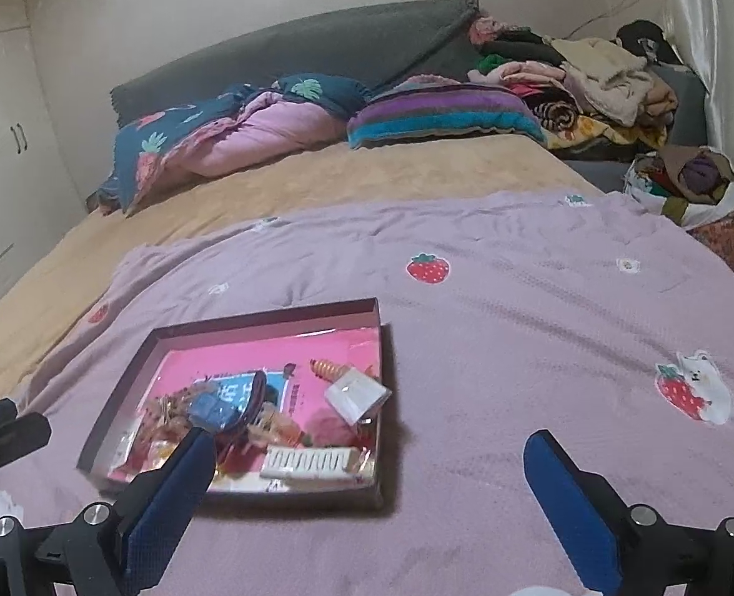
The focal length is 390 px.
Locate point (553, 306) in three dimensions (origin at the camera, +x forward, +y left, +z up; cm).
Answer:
(39.8, -21.1, -0.7)

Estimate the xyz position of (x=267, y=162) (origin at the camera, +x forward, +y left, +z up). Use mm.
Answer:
(1299, 357, 493)

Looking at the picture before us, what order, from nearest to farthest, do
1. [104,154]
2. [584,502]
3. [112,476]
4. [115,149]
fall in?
[584,502]
[112,476]
[115,149]
[104,154]

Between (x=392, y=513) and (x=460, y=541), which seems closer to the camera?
(x=460, y=541)

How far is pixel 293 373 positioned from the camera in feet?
1.293

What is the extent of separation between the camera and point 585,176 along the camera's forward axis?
4.510 feet

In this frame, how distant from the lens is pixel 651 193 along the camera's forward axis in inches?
44.04

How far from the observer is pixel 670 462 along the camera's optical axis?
220 mm

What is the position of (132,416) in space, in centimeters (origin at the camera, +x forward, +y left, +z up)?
(37.7, 27.8, -13.4)

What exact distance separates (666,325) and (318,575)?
418mm

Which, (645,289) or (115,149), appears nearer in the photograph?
(645,289)

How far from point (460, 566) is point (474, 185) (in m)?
0.715

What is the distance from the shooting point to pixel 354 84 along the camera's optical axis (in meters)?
1.282

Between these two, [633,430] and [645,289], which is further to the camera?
[645,289]

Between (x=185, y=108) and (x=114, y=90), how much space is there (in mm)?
1139

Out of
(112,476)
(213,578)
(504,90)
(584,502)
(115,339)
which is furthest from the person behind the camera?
(504,90)

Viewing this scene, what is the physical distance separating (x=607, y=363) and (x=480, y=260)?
230 mm

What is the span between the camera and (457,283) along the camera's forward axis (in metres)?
0.469

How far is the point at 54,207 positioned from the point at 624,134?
11.331ft

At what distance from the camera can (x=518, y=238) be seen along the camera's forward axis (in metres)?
0.535

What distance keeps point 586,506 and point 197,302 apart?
56.6cm

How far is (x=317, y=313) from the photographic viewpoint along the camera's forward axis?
436 mm

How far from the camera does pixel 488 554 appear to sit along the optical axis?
20.8cm
